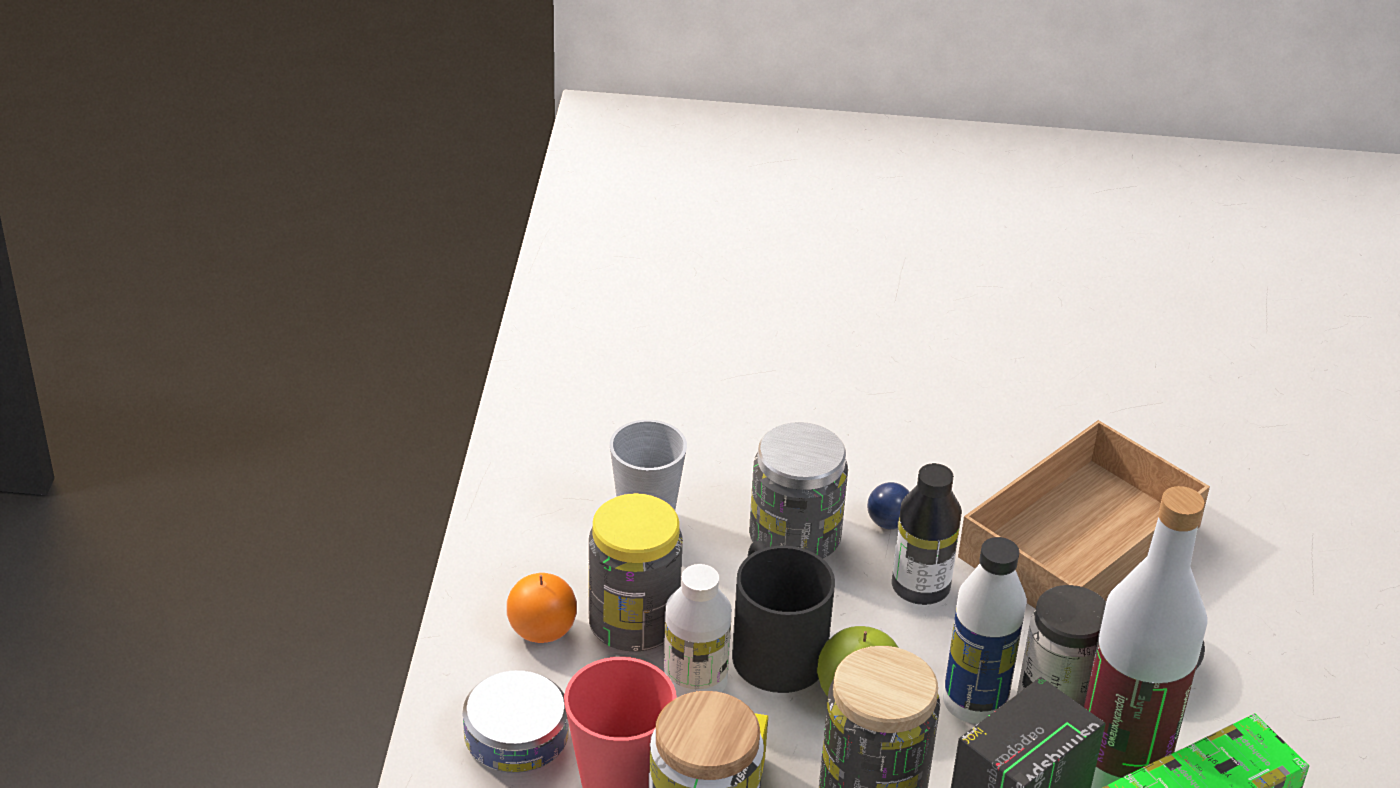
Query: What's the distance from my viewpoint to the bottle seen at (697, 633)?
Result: 1.76 meters
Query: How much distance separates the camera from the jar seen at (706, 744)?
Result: 1.60 meters
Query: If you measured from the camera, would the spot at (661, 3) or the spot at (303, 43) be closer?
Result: The spot at (661, 3)
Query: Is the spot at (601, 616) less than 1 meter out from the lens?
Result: No
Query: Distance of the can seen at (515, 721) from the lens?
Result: 1.74 meters
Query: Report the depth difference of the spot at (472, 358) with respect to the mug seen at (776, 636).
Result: 1.48 meters
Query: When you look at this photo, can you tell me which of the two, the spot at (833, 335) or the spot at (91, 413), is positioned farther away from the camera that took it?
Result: The spot at (91, 413)
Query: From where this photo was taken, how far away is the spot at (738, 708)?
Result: 1.63 meters
